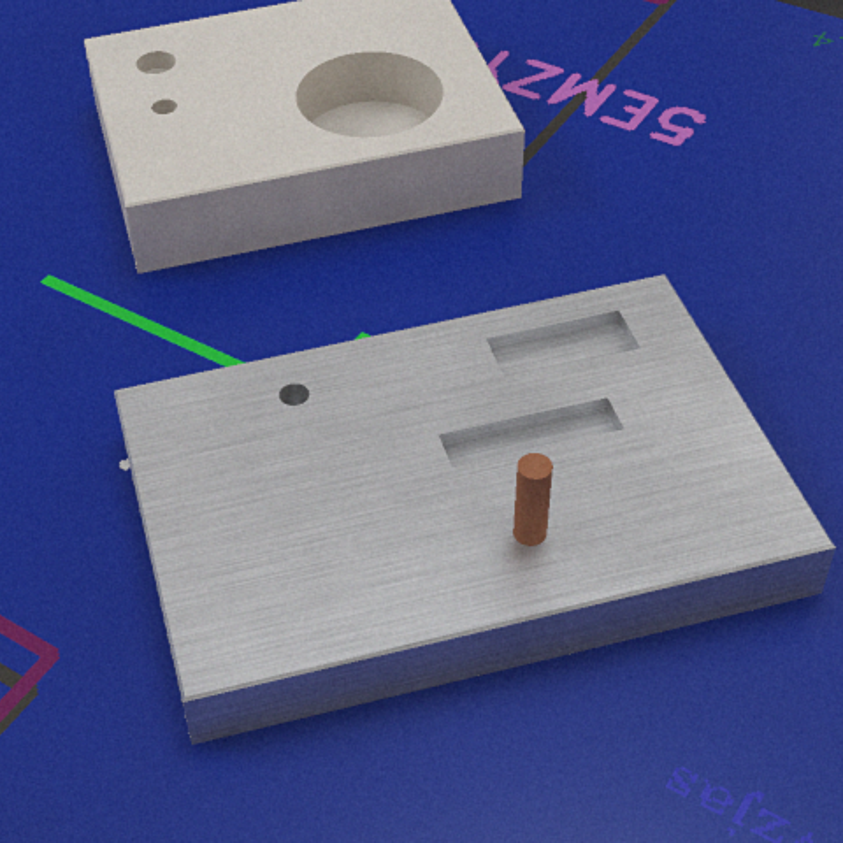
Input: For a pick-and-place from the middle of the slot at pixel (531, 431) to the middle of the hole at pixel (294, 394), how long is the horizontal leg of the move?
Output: 1.7 in.
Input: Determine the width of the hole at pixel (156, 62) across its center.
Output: 0.3 in.
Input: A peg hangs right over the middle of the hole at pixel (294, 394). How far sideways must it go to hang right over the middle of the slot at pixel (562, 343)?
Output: 2.0 in.
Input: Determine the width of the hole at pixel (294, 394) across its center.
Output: 0.2 in.
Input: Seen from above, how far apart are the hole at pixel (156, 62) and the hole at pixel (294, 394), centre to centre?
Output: 4.1 in.
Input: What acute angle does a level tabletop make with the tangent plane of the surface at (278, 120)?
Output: 0 degrees.
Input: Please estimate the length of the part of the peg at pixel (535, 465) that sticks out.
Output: 0.6 in.
